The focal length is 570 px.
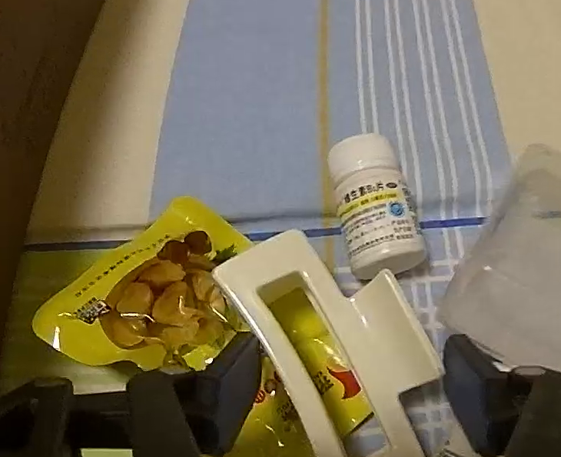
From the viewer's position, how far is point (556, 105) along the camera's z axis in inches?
8.96

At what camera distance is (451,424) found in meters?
0.18

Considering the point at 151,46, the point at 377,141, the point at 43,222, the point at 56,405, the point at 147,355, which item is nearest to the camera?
the point at 56,405

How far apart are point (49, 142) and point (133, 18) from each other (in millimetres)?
79

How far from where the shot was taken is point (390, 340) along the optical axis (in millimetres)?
160

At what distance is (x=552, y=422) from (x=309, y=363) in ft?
0.33

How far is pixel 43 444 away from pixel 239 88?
19.2 cm

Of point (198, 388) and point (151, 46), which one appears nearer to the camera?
point (198, 388)

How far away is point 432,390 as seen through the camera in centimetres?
18.3

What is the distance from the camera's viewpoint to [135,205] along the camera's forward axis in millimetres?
223

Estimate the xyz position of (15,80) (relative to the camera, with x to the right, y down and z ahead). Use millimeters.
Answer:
(-104, -56, 201)

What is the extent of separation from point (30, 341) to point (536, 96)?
234 millimetres

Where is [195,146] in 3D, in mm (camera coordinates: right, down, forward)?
(-35, -33, 233)

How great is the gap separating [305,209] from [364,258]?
3.9 centimetres

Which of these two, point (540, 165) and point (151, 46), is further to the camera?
point (151, 46)

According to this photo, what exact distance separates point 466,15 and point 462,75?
40 millimetres

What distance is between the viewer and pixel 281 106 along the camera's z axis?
23.8 cm

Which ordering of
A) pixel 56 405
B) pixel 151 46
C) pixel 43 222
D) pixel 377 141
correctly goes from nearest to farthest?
pixel 56 405, pixel 377 141, pixel 43 222, pixel 151 46

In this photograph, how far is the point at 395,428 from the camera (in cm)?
15.5

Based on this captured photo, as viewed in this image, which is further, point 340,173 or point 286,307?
point 340,173

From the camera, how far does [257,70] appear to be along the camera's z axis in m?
0.25

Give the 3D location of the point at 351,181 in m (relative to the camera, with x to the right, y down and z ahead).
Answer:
(0.024, -0.016, 0.195)

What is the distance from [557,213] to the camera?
0.21 m
